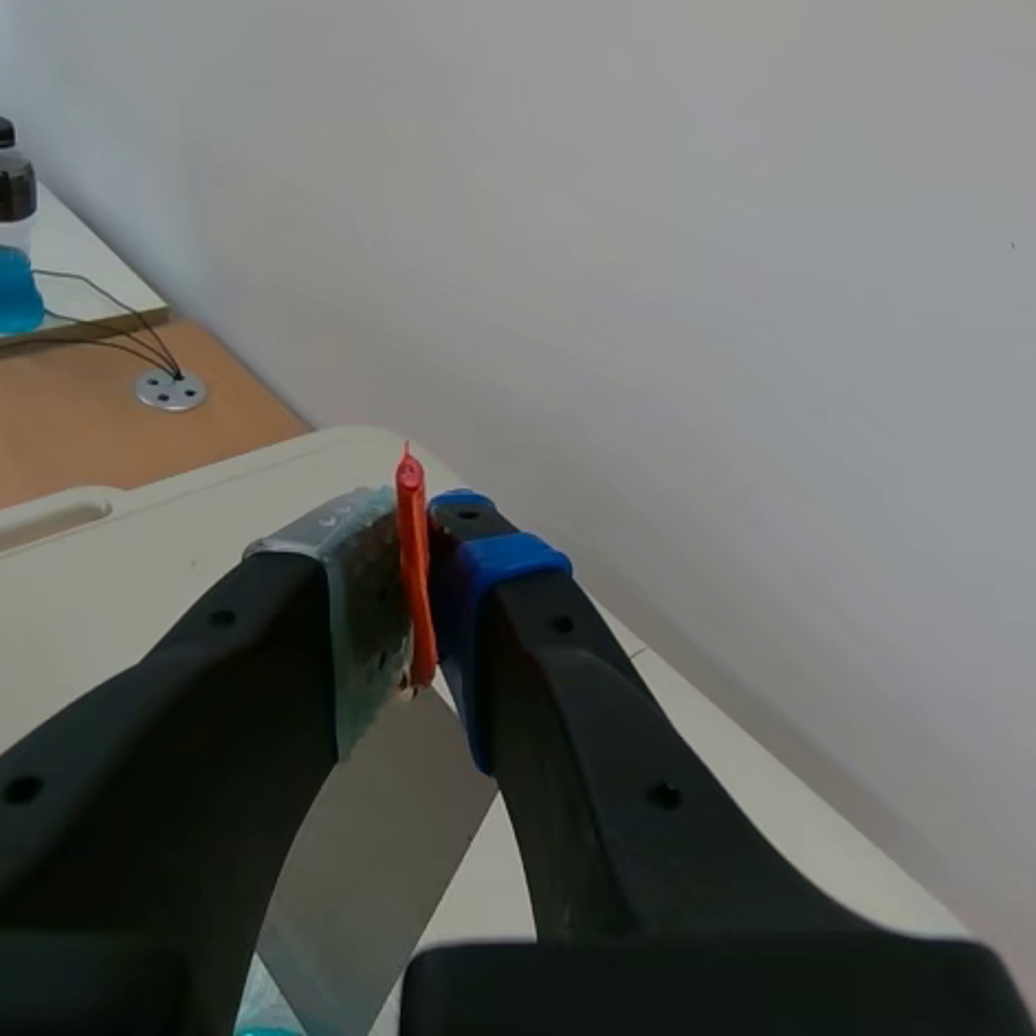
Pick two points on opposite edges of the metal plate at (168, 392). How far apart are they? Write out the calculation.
Physical span ≈ 7.4 cm
Opposite edges: (135, 390), (205, 390)
Apparent span = 205 - 135 = 70 px
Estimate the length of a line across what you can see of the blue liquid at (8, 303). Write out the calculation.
Physical span ≈ 8.9 cm
Opposite edges: (8, 249), (8, 333)
Apparent span = 333 - 249 = 84 px
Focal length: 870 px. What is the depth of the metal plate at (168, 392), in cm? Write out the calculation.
Distance = focal length * physical span / apparent span = 870 * 7.4 / 70 = 92.0 cm
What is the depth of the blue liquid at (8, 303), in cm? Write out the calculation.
Distance = focal length * physical span / apparent span = 870 * 8.9 / 84 = 92.2 cm
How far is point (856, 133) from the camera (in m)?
0.51
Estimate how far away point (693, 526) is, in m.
0.68
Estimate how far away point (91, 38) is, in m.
1.01
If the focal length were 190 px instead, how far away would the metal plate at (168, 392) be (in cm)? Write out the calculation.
Distance = focal length * physical span / apparent span = 190 * 7.4 / 70 = 20.1 cm
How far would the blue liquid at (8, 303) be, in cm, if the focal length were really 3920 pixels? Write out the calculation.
Distance = focal length * physical span / apparent span = 3920 * 8.9 / 84 = 415.3 cm
